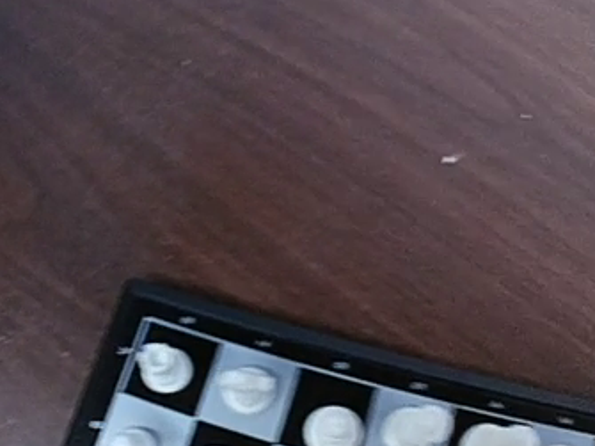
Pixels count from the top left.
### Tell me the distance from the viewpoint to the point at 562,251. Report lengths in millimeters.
268 mm

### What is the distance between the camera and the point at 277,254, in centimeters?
26.5 cm

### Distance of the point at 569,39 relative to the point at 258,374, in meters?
0.261 m

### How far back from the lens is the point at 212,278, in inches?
10.2 in

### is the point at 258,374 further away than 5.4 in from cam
yes

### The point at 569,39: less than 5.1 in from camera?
no

